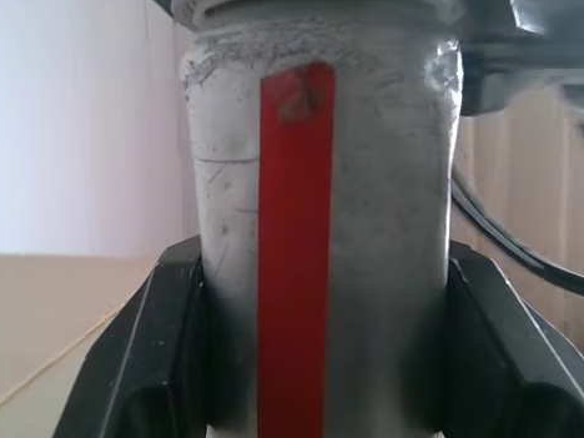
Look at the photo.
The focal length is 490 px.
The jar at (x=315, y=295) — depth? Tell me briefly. It's roughly 65 mm from the lens.
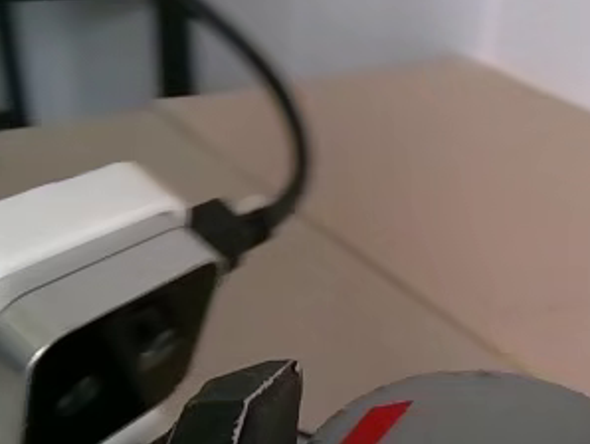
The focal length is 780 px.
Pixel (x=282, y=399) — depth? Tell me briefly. It's roughly 94 mm from the lens.
